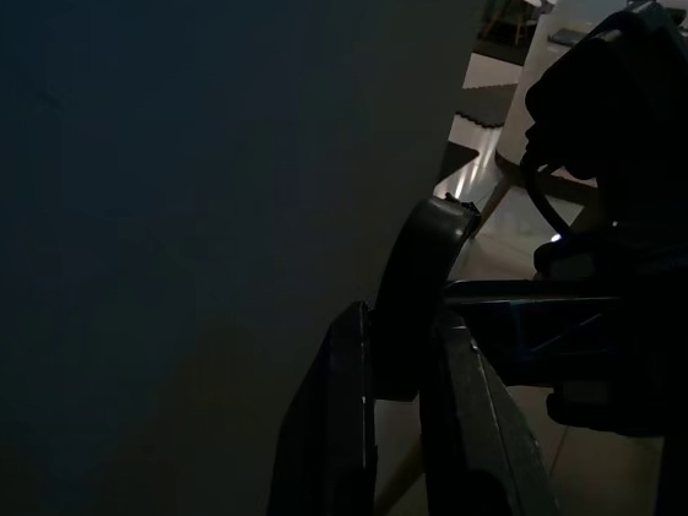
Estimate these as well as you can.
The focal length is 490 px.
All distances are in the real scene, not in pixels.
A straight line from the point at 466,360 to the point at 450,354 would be 0.003m long.
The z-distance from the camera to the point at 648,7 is 0.140m.
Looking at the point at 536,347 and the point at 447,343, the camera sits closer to the point at 447,343.
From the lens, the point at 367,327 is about 0.097m away.
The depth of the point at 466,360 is 0.084m.
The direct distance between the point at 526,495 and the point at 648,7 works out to 0.145m.
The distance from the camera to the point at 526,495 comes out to 0.064m.
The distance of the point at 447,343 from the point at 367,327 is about 0.017m.
